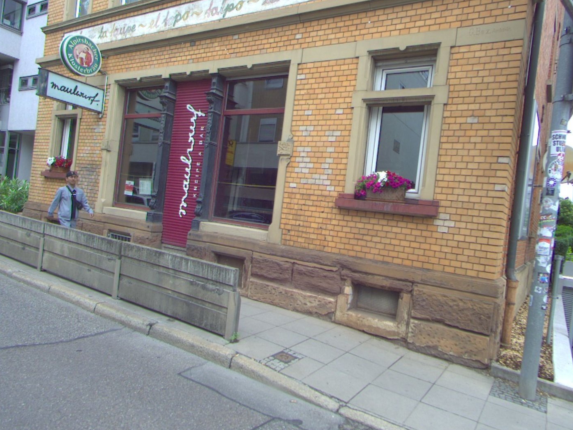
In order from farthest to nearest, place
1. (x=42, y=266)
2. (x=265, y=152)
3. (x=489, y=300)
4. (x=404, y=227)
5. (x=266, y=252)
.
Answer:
(x=265, y=152) → (x=42, y=266) → (x=266, y=252) → (x=404, y=227) → (x=489, y=300)

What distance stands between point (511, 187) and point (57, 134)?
33.6ft

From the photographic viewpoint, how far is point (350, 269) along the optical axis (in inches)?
219

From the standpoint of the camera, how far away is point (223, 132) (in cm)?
750

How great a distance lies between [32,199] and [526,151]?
11.2 m

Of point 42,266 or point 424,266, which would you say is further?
point 42,266

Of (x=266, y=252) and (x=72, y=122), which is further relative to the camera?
(x=72, y=122)

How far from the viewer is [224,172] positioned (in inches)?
303

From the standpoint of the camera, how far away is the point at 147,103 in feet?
38.7

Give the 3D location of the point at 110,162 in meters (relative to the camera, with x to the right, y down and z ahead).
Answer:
(-3.84, -1.09, 9.09)

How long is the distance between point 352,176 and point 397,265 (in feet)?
4.41

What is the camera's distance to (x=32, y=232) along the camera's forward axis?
7141mm

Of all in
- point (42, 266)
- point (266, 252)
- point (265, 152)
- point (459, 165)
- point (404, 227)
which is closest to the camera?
point (459, 165)

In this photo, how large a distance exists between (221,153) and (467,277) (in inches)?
187

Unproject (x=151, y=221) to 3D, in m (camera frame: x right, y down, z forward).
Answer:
(-2.64, 0.12, 8.10)

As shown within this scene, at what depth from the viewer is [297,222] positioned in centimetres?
618

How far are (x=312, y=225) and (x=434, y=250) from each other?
1817 mm

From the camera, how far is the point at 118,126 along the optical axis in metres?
9.13

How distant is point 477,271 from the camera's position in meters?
4.69

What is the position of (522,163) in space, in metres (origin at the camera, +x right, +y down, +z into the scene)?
(3.04, -0.63, 5.07)

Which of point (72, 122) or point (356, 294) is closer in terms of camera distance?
point (356, 294)

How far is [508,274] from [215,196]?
16.2 ft

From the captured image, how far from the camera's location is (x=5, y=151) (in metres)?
21.5
